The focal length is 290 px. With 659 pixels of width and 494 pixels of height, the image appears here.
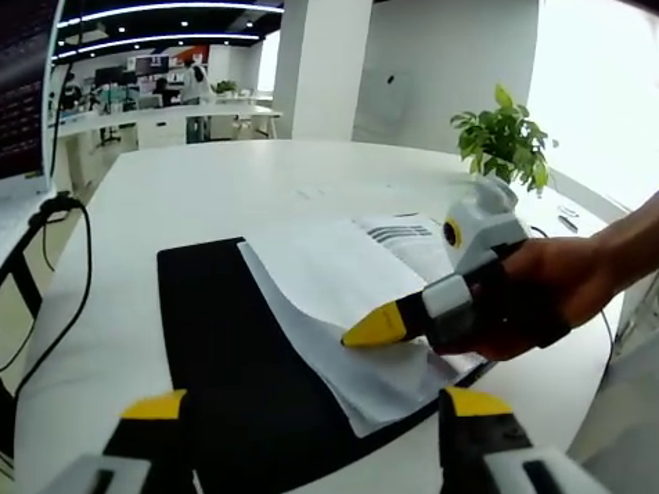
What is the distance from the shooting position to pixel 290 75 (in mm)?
2594

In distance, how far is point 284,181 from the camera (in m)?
0.64

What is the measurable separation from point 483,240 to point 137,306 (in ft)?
1.10

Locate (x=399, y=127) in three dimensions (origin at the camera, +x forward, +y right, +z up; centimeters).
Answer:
(312.2, 81.5, 138.2)

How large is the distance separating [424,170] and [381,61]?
2967mm

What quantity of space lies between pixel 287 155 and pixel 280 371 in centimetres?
74.5

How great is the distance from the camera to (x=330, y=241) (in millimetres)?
415

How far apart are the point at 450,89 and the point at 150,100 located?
371.3 cm

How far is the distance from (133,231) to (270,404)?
348mm

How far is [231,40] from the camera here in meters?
5.47

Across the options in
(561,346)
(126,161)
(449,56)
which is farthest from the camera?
(449,56)

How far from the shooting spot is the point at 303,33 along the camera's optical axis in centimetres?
224.7

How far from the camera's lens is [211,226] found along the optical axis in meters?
0.42

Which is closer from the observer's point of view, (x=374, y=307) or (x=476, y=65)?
(x=374, y=307)

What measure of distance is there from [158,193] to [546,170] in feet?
3.83

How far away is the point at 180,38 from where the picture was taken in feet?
16.00

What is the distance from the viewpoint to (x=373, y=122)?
3425 millimetres

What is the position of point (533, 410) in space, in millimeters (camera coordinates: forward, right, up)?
(202, 206, -157)

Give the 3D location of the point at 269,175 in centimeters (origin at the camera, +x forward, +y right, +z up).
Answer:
(66.6, -14.1, 17.1)

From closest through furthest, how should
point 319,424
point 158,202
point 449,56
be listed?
point 319,424 → point 158,202 → point 449,56

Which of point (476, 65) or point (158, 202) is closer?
point (158, 202)

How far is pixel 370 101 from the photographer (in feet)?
11.06
